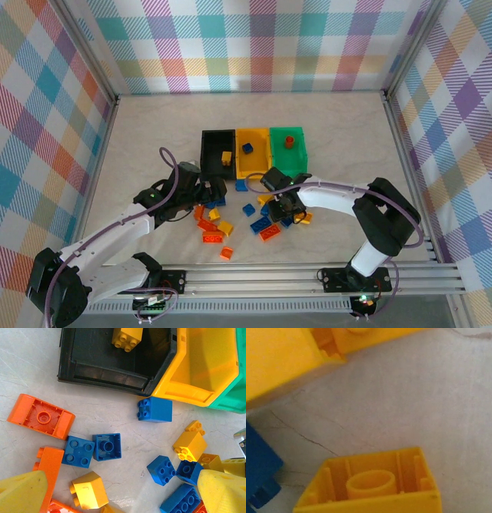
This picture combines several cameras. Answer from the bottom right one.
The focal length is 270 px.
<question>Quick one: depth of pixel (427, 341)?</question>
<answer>approx. 7.8 centimeters</answer>
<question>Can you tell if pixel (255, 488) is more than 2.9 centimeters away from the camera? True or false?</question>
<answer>true</answer>
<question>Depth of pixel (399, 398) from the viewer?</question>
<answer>approx. 8.1 centimeters</answer>
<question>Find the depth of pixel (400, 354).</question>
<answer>approx. 7.9 centimeters</answer>
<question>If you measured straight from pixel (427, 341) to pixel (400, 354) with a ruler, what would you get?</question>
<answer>approx. 0.8 centimeters</answer>
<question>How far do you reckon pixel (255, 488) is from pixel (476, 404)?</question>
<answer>approx. 6.7 centimeters</answer>
